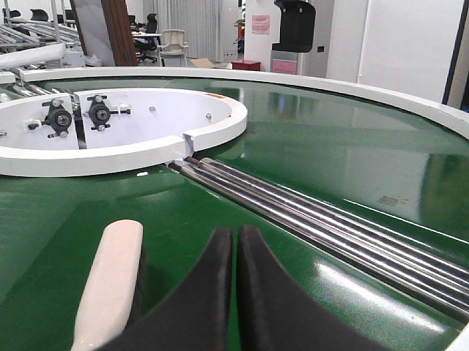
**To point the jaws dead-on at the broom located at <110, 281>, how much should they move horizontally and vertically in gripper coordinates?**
left by 92 millimetres / down by 110 millimetres

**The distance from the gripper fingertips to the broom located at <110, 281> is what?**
190 millimetres

